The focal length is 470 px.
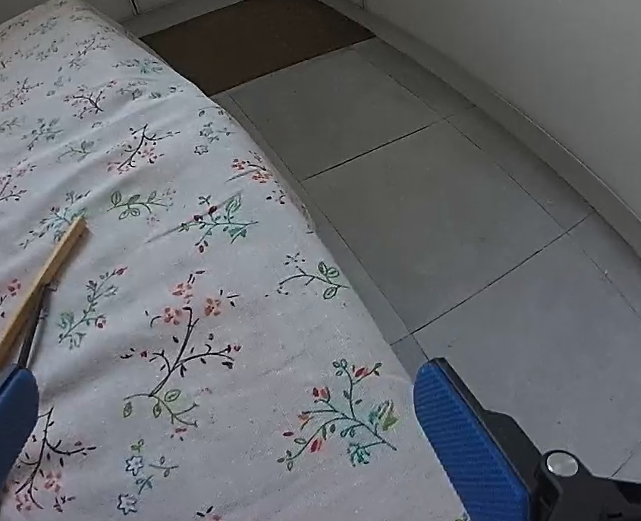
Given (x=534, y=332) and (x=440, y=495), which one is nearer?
(x=440, y=495)

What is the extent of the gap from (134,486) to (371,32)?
1029 millimetres

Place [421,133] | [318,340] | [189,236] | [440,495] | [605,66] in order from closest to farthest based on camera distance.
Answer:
[440,495] < [318,340] < [189,236] < [605,66] < [421,133]

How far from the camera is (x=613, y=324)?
1.746 ft

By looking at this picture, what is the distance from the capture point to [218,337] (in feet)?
0.698

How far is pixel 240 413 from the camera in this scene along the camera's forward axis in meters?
0.190

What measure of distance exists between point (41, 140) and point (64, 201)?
9.5 centimetres

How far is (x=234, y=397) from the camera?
195 mm

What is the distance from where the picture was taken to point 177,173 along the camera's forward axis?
0.282m

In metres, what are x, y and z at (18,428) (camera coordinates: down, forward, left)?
(0.038, 0.081, 0.063)

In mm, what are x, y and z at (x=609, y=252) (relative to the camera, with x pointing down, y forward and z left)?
(-5, 594, -431)

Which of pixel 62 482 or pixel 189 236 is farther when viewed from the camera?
pixel 189 236

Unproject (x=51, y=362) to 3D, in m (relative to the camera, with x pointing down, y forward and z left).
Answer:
(0.055, 0.208, 0.136)

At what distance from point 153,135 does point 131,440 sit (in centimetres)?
21.5

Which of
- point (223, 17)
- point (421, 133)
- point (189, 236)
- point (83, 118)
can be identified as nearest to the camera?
point (189, 236)

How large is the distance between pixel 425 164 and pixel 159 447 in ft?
2.051

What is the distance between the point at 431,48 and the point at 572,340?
57.0 cm

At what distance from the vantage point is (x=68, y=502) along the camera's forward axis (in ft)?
0.540

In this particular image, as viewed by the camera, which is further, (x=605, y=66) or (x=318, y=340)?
(x=605, y=66)

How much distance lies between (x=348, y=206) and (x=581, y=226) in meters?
0.361

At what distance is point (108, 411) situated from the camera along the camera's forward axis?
0.191m

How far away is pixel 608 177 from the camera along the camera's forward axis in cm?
55.6

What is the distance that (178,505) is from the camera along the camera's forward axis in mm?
166
